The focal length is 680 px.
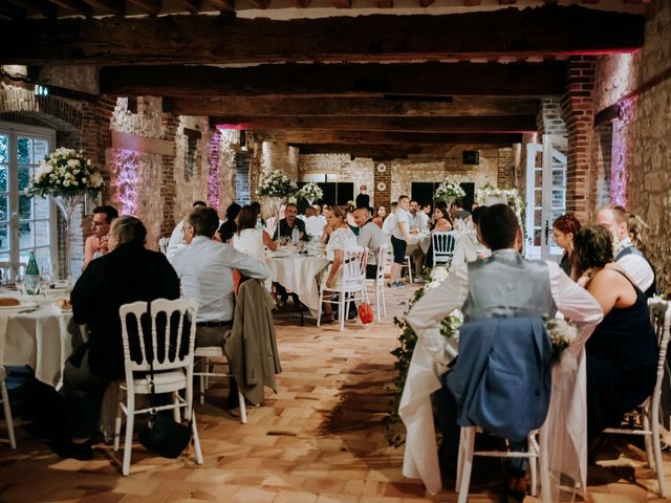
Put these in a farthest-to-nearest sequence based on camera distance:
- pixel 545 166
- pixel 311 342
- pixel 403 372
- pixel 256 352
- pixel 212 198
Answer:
pixel 212 198, pixel 545 166, pixel 311 342, pixel 256 352, pixel 403 372

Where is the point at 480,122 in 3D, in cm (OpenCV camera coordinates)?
(268, -239, 1253)

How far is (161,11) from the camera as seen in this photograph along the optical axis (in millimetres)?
6422

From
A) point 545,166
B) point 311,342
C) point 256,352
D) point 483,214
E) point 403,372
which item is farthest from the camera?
point 545,166

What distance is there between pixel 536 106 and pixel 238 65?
15.1 feet

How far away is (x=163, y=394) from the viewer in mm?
4090

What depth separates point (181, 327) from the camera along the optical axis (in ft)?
12.0

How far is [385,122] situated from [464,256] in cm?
627

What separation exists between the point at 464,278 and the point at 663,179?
3163mm

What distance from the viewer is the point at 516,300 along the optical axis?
2797mm

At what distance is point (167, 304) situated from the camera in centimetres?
357

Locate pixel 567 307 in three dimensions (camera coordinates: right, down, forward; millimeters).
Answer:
(999, 241, 2922)

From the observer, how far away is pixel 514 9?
5879 mm

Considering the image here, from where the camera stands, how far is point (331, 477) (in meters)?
3.56

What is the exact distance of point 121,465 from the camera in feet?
12.2

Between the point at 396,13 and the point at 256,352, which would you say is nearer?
the point at 256,352

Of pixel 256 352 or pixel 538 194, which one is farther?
pixel 538 194

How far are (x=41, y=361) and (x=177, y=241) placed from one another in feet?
13.5

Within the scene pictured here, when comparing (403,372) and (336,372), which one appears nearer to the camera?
(403,372)

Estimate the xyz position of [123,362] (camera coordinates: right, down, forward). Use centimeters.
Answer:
(-116, 61, 372)

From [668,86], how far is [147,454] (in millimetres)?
4445

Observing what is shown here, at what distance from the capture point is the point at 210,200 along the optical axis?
1344 centimetres

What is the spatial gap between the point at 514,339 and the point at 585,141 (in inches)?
222
